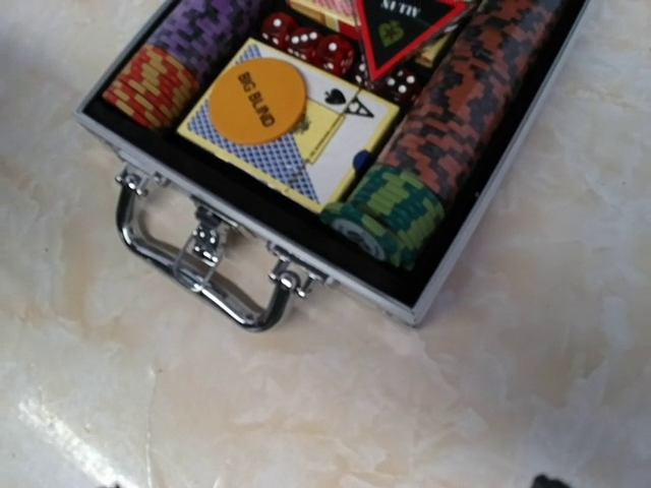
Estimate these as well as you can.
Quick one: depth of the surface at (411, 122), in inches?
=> Close to 8.6 in.
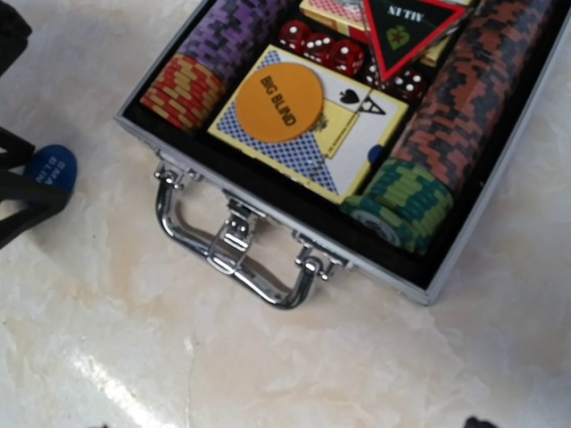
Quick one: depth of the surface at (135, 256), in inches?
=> Close to 10.5 in.
